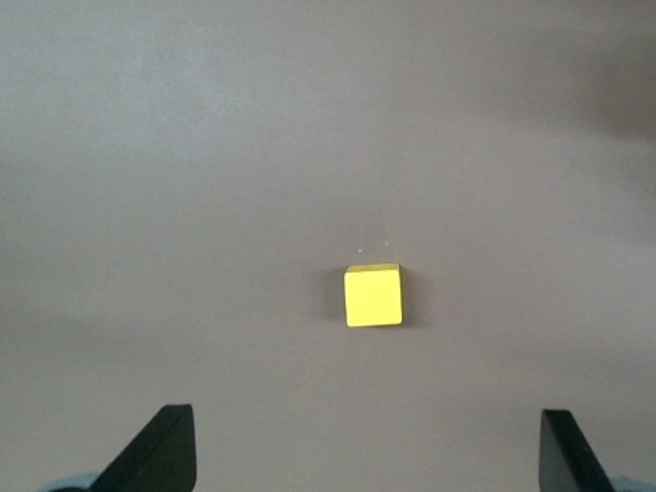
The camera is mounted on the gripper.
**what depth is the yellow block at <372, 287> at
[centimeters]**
About 52.6 centimeters.

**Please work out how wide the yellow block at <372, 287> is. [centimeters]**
About 4.9 centimeters.

